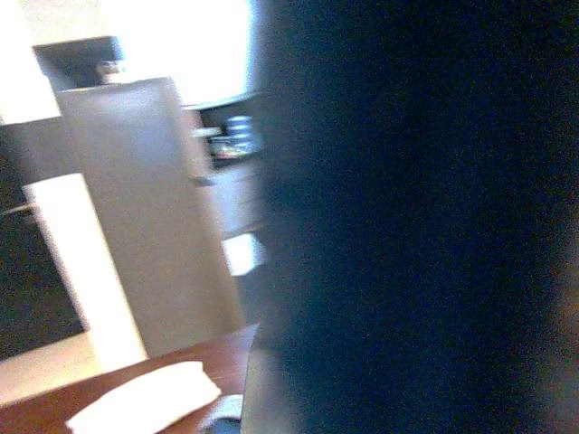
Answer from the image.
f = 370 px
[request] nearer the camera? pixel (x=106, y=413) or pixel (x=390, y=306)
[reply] pixel (x=390, y=306)
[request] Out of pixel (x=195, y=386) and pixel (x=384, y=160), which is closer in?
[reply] pixel (x=384, y=160)
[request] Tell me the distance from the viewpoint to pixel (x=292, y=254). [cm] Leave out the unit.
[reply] 6.5
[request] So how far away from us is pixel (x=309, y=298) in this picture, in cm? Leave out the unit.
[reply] 6.7
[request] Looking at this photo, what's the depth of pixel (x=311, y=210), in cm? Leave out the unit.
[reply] 6.2
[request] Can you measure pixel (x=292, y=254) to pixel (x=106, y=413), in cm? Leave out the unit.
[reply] 56.0
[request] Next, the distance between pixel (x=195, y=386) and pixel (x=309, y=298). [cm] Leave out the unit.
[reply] 55.4
